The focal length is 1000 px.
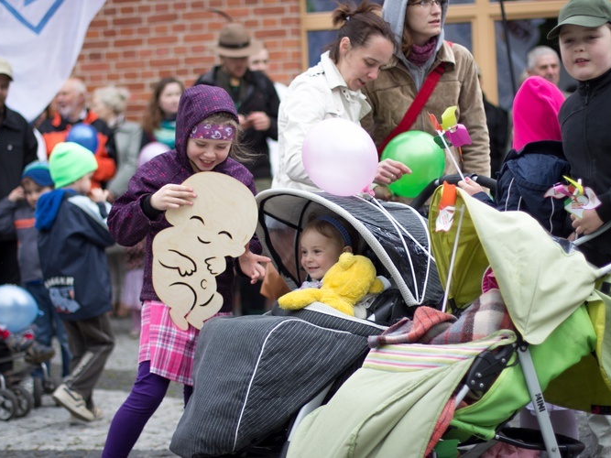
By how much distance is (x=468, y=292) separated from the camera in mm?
3624

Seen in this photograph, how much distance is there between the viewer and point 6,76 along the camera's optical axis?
7114 mm

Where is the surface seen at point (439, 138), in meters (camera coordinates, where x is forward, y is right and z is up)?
(4.20, 0.56, 0.38)

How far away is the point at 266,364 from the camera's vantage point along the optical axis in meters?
3.43

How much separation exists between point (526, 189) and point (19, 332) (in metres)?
3.90

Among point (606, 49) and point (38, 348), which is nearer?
point (606, 49)

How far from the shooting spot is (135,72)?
9496 mm

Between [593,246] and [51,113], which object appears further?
[51,113]

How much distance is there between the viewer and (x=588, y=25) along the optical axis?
369 centimetres

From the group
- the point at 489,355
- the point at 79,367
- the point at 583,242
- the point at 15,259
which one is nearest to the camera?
the point at 489,355

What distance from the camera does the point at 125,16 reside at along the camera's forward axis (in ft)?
31.0

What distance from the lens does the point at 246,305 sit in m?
7.64

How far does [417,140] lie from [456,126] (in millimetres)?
413

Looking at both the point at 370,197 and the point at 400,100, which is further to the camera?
the point at 400,100

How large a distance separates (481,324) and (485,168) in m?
1.88

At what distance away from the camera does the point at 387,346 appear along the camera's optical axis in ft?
11.0

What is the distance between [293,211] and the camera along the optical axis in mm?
4317

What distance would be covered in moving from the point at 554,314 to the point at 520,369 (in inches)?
8.1

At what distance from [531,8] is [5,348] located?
5.67 m

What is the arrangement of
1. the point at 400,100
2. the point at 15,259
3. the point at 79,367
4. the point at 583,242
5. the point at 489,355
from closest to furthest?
the point at 489,355, the point at 583,242, the point at 400,100, the point at 79,367, the point at 15,259

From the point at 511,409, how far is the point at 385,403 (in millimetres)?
406

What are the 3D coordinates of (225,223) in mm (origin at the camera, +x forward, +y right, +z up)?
(4039, -321, 20)

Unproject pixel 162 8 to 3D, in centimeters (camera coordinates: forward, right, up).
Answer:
(934, -133, 205)
